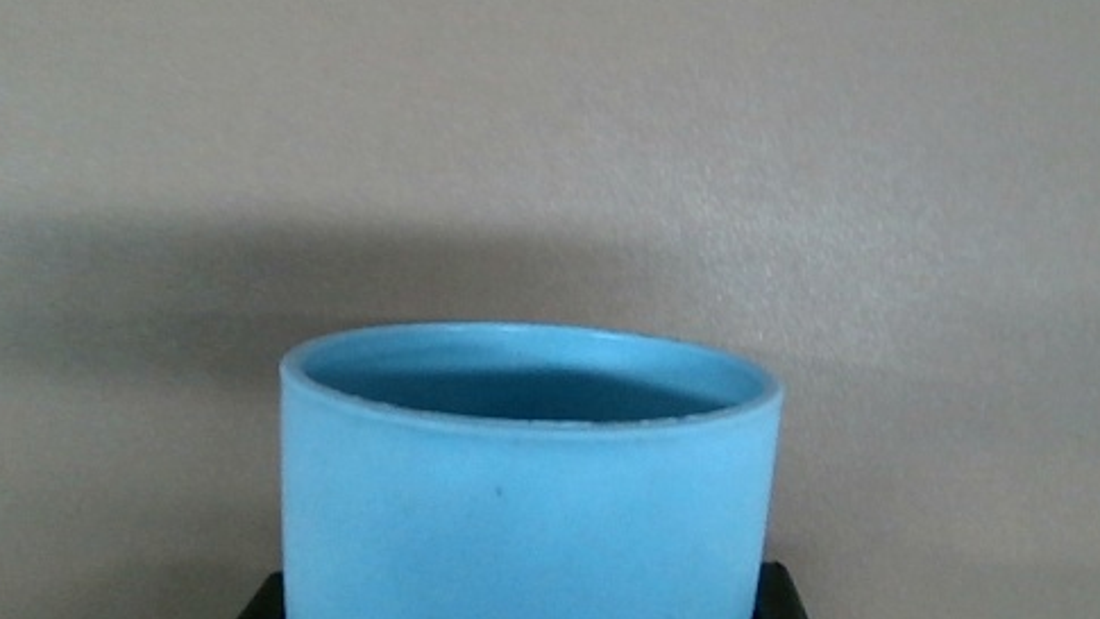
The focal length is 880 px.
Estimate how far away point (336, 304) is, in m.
0.18
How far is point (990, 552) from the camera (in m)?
0.18
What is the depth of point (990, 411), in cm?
17.9
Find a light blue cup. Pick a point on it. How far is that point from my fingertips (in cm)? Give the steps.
Where the fingertips would meet: pixel (528, 597), depth ~ 16.4 cm
Light blue cup: pixel (527, 506), depth ~ 10.2 cm
Forward = object depth - fingertip depth = 10.2 - 16.4 = -6.2 cm
Right of the fingertips ~ 0.4 cm
Down from the fingertips ~ -3.3 cm
Straight-line distance = sqrt(forward**2 + right**2 + down**2) = sqrt((-6.2)**2 + 0.4**2 + (-3.3)**2) = 7.0 cm
